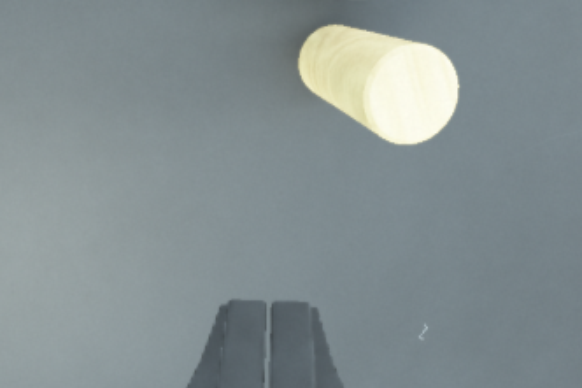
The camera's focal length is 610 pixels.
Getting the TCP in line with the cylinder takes 2.7 centimeters right and 3.5 centimeters up.
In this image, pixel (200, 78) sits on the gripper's left.
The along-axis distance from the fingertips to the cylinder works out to 5.2 centimeters.
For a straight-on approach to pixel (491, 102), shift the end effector 8.5 centimeters right and 0.3 centimeters up.
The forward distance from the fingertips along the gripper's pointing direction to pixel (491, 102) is 13.4 centimeters.
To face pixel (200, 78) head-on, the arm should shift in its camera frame up.
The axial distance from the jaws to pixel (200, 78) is 11.1 centimeters.
